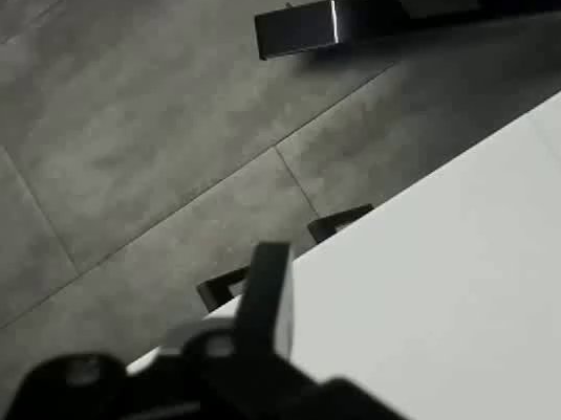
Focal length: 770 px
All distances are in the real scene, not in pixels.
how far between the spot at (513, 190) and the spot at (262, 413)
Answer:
Approx. 1.2 feet.
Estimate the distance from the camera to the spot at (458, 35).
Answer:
Approx. 4.1 feet.
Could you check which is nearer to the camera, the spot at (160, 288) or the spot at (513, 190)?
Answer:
The spot at (513, 190).
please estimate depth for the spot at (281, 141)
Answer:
Approx. 4.5 feet.
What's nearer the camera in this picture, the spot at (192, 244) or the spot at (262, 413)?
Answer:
The spot at (262, 413).
